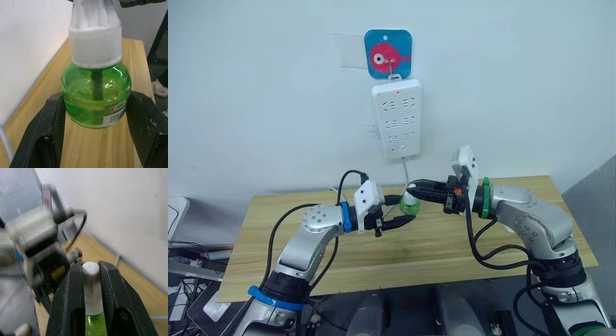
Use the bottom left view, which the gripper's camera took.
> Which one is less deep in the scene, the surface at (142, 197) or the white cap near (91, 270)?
the white cap near (91, 270)
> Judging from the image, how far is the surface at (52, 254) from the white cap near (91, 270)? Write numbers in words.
ninety millimetres
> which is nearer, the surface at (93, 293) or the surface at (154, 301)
the surface at (93, 293)
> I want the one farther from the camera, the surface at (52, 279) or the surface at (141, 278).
the surface at (141, 278)
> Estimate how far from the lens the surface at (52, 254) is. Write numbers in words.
one hundred seventy millimetres
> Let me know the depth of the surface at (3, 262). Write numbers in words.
two hundred sixty-one millimetres
